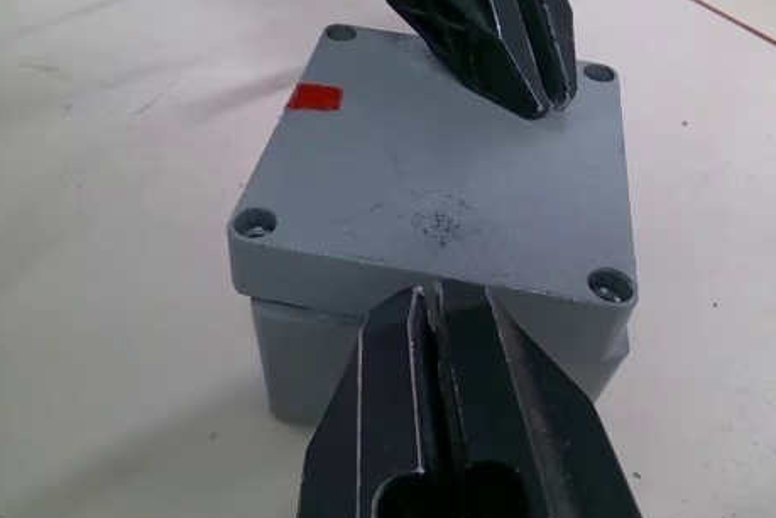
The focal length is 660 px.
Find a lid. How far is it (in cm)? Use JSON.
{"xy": [437, 187], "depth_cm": 11.9}
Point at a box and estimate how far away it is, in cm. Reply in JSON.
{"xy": [308, 358], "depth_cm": 12.5}
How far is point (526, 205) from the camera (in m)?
0.12
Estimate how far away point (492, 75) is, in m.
0.14
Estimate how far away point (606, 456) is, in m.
0.07
